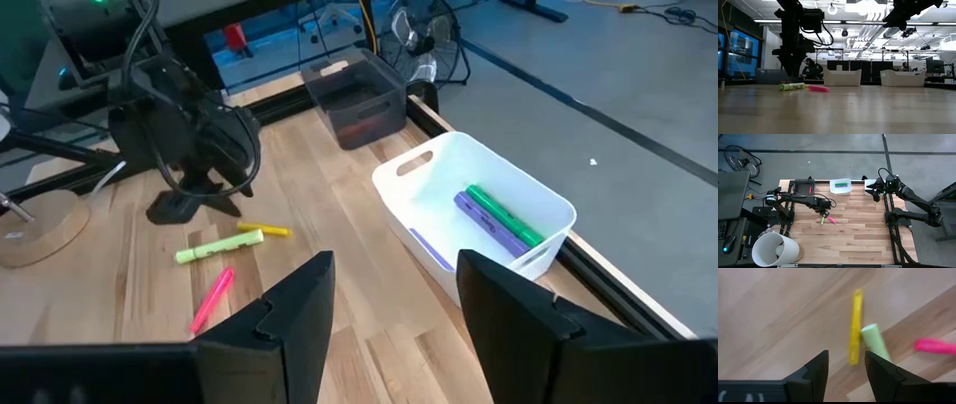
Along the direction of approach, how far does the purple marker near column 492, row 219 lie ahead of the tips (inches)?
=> 11.8
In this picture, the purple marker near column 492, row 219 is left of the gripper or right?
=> right
